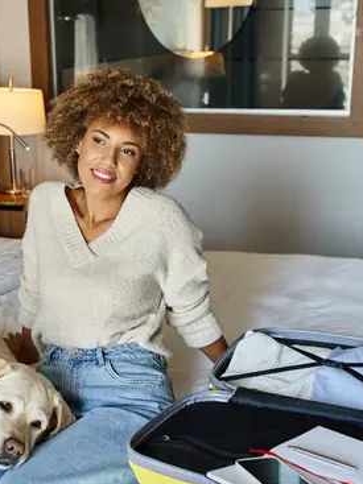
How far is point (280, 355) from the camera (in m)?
1.751
